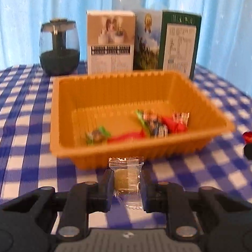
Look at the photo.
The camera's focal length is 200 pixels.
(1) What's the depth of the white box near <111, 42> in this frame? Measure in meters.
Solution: About 0.520 meters from the camera.
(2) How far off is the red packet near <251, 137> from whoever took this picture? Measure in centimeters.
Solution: About 18.9 centimeters from the camera.
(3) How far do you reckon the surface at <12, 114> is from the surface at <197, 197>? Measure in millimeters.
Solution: Approximately 404 millimeters.
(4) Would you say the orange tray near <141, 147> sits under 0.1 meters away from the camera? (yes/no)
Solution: no
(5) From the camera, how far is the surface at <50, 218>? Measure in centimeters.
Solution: Roughly 7.9 centimeters from the viewpoint.
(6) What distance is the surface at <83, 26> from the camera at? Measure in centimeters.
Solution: That's 77.2 centimeters.
